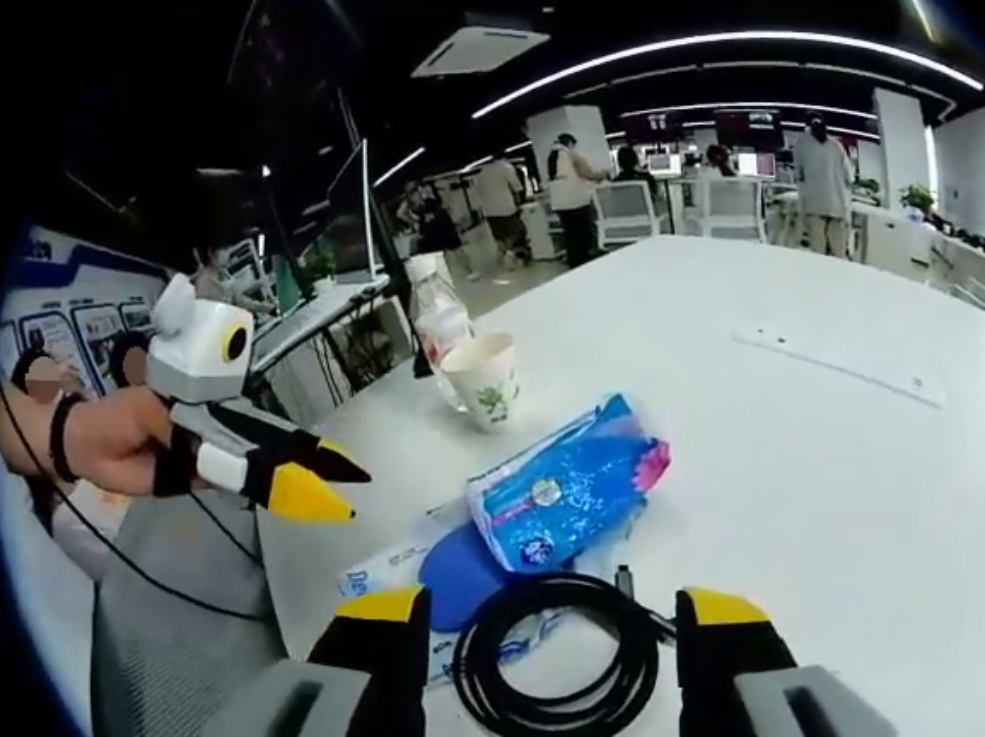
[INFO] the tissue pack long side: 0.133 m.
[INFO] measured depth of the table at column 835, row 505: 0.196 m.
